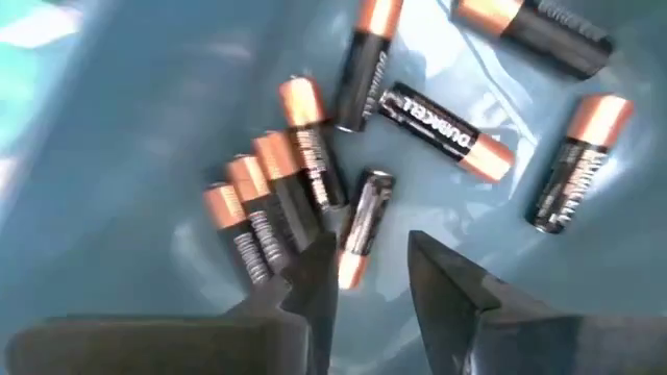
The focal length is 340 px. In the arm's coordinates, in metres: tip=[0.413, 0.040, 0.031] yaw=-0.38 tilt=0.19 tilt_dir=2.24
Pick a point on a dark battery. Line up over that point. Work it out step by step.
Dark battery: pixel (373, 188)
Where the gripper would land: (374, 226)
Offset right in the picture ≈ -0.001 m
Offset up in the picture ≈ 0.015 m
Picture right, in the arm's axes = (cos(yaw), sin(yaw)) = (cos(-0.38), sin(-0.38)) = (0.929, -0.371)
Picture up, in the arm's axes = (-sin(yaw), cos(yaw)) = (0.371, 0.929)
Move = offset right × picture right + offset up × picture up = -0.001 × (0.929, -0.371) + 0.015 × (0.371, 0.929) = (0.005, 0.014) m
Goal = tip + move = (0.413, 0.040) + (0.005, 0.014) = (0.418, 0.054) m
Distance to move = √(0.005² + 0.014²) = 0.015 m
Lined up before the move (within 0.02 m)? 0.015 < 0.02, so yes
